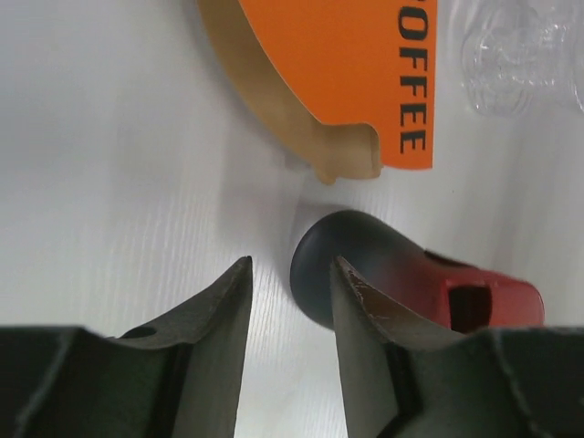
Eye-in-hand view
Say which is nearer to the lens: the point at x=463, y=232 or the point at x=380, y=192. the point at x=380, y=192
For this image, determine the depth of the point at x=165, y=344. 0.063 meters
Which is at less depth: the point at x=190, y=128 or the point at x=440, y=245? the point at x=190, y=128
